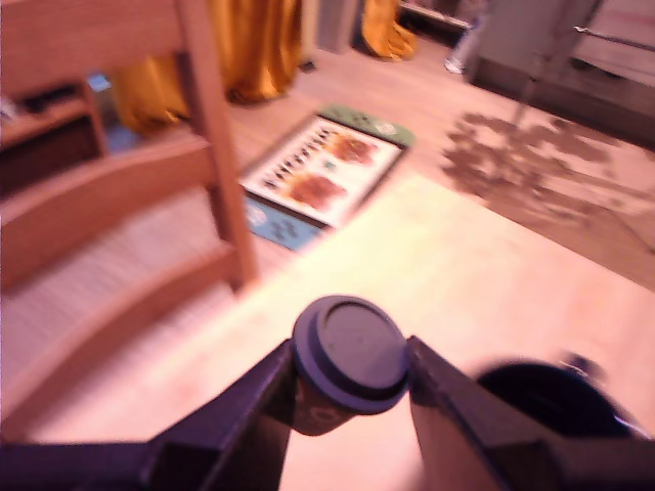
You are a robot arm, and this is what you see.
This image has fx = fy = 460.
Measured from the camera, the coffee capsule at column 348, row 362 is 0.12 metres away.
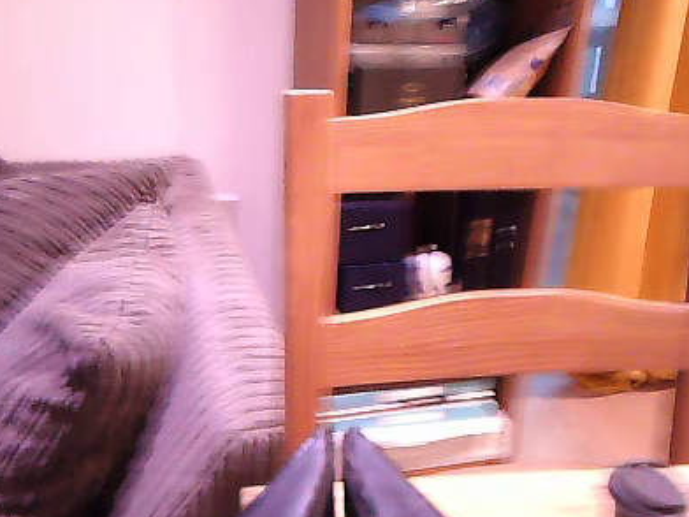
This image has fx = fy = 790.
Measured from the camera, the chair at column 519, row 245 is 1.41 metres away.
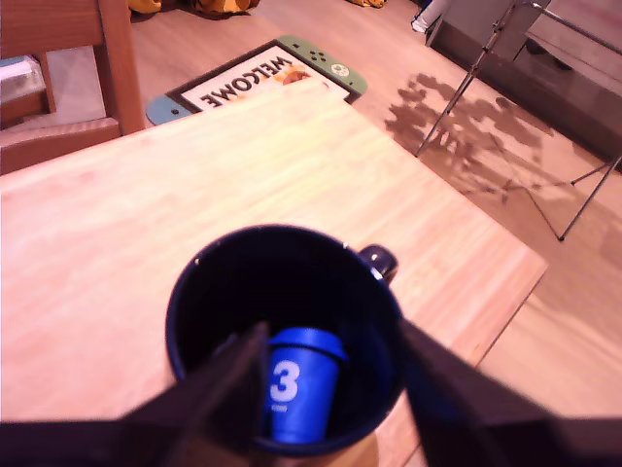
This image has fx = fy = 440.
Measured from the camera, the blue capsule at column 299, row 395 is 0.16 metres away.
